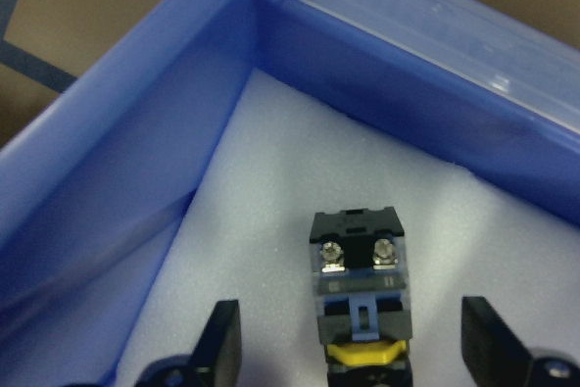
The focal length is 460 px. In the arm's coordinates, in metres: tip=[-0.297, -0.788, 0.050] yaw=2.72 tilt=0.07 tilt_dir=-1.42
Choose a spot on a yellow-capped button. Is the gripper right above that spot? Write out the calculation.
Yellow-capped button: pixel (375, 353)
Going straight down, the gripper lands at: (349, 315)
Gap right in the picture ≈ 0.008 m
Gap up in the picture ≈ -0.002 m
Picture right, in the arm's axes = (cos(yaw), sin(yaw)) = (cos(2.72), sin(2.72)) = (-0.912, 0.409)
Picture up, in the arm's axes = (-sin(yaw), cos(yaw)) = (-0.409, -0.912)
Move = gap right · picture right + gap up · picture up = 0.008 · (-0.912, 0.409) + (-0.002) · (-0.409, -0.912) = (-0.006, 0.005) m
New position = tip + move = (-0.297, -0.788) + (-0.006, 0.005) = (-0.303, -0.783) m
Distance to move = √((-0.006)² + 0.005²) = 0.008 m
Lined up (within 0.02 m)? 0.008 < 0.02, so yes
